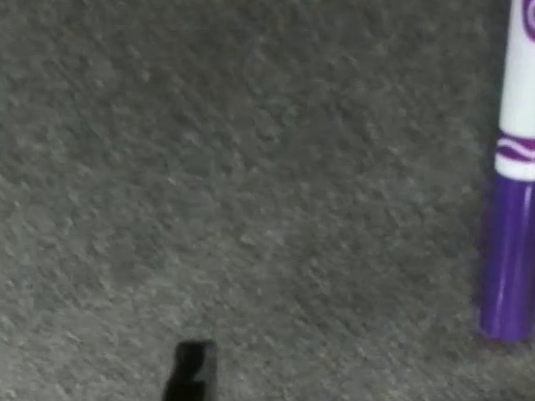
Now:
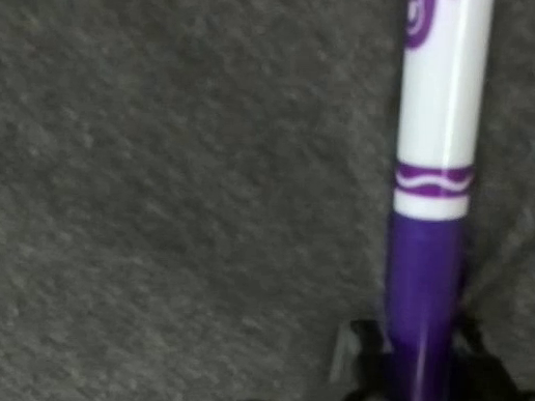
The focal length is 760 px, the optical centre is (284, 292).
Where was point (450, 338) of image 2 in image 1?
moved
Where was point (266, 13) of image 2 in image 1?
out of view
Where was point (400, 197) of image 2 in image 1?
moved
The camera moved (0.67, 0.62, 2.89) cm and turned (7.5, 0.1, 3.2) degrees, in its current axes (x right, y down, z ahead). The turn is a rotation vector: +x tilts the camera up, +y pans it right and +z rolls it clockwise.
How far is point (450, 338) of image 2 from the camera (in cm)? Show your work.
Match in image 1: it moved, so can't triangulate
Depth ≈ 15.9 cm
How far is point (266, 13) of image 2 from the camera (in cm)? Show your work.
Match in image 1: out of view, so can't triangulate
Depth ≈ 14.5 cm
